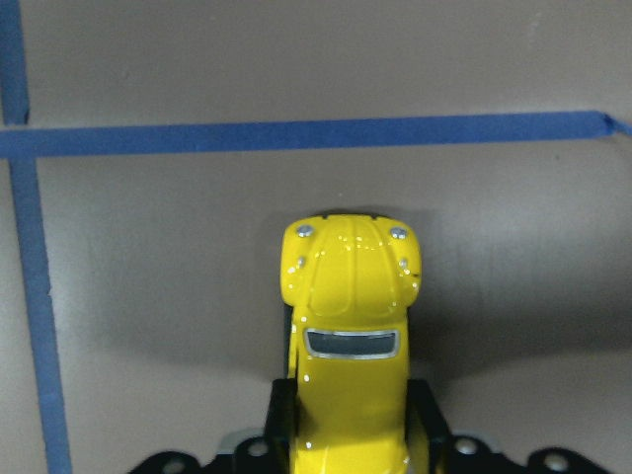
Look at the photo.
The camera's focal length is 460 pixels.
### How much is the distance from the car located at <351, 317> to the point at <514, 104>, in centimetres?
9.9 centimetres.

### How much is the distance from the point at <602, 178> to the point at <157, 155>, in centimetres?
16.7 centimetres.

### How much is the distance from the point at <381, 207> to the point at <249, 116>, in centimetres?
6.0 centimetres.

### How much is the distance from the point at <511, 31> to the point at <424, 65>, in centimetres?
3.3 centimetres.

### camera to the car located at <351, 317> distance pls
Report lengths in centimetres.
14.4 centimetres.

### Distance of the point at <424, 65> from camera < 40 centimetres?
Yep.

